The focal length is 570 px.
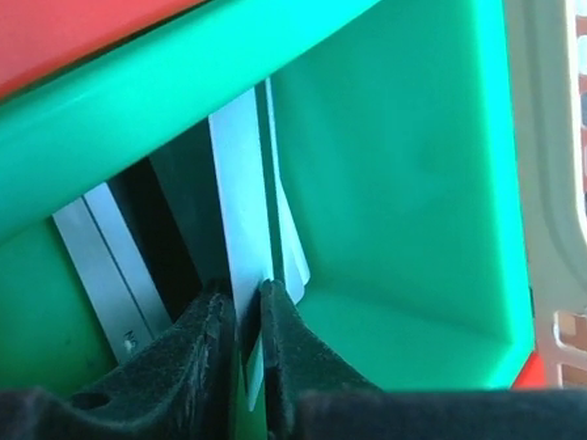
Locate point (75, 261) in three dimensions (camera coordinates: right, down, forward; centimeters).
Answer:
(-5.3, 1.0, 13.6)

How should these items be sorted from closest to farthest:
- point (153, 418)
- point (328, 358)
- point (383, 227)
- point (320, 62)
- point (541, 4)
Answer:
point (153, 418), point (328, 358), point (541, 4), point (320, 62), point (383, 227)

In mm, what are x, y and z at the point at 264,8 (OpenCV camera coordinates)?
(-4, -27, 72)

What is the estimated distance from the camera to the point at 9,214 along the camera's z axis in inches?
2.13

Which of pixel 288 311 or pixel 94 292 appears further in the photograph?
pixel 94 292

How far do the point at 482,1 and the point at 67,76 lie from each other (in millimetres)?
83

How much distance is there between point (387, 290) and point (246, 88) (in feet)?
0.368

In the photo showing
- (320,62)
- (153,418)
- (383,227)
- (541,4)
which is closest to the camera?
(153,418)

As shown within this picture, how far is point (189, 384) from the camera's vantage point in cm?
7.9

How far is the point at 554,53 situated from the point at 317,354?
0.079m

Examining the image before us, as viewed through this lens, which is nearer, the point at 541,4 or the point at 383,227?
the point at 541,4

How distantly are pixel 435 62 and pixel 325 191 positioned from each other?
2.27 inches

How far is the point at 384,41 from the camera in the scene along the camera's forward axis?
0.404 feet

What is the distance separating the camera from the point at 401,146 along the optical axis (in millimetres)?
138

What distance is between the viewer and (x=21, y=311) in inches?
5.12

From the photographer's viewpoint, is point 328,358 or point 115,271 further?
point 115,271

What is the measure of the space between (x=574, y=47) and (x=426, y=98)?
0.100ft

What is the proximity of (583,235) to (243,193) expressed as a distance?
0.271ft

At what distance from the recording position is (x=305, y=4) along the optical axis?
77 mm

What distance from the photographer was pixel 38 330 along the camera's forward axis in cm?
13.4

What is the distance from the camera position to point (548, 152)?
0.132 metres

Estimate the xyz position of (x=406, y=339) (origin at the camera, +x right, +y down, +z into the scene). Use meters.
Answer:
(0.032, 0.034, 0.165)

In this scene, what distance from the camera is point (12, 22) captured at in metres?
0.052
